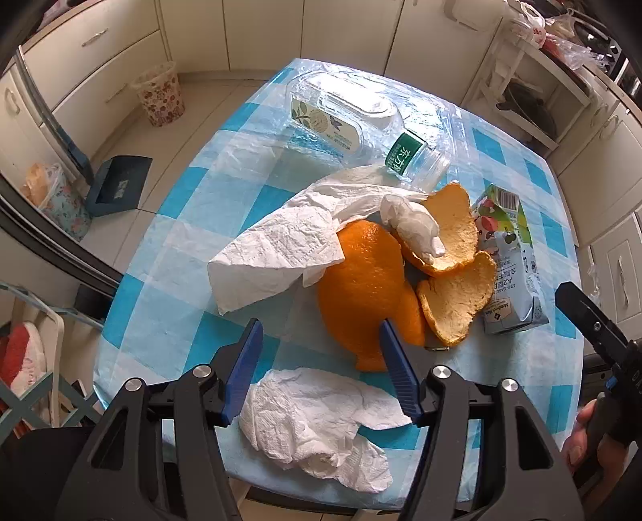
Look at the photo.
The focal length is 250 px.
> The surface at (357, 461): less than 63 mm from camera? Return JSON.
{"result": false}
> please estimate depth for the surface at (258, 192)
(in millimeters) Return JSON.
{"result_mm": 191}
> Estimate how far from the lens the surface at (380, 176) is. (in millimeters) Return JSON.
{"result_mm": 200}
> So how far away from us is the surface at (343, 152) in this picture in millimeters? Return JSON.
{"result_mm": 204}
> From the camera, how far is the surface at (517, 164) in millimeters? Return JSON.
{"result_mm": 260}
> How far off is the surface at (492, 351) from whoever took this picture in millimeters? Return JSON.
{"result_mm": 157}
> In this picture, how far from the camera is the surface at (181, 368) in millimeters? Return JSON.
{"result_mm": 133}
